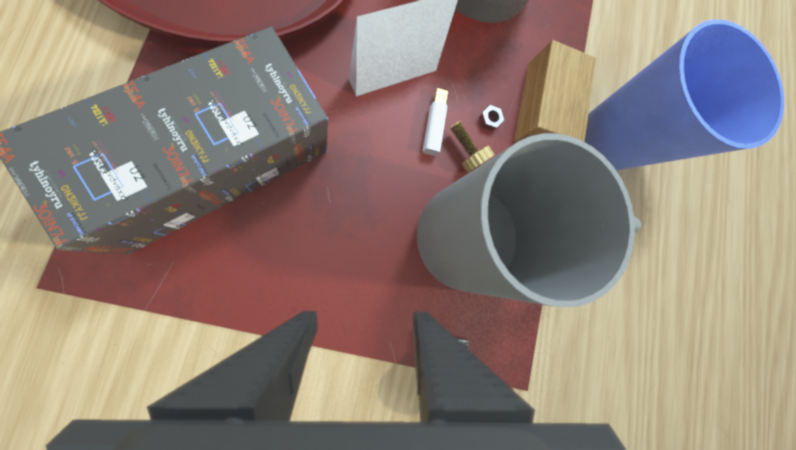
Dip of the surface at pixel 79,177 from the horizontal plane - 0°
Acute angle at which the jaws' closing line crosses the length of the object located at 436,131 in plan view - 80°
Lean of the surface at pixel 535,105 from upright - 0°
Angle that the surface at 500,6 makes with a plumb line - 1°
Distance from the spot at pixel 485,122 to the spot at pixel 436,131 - 5 centimetres
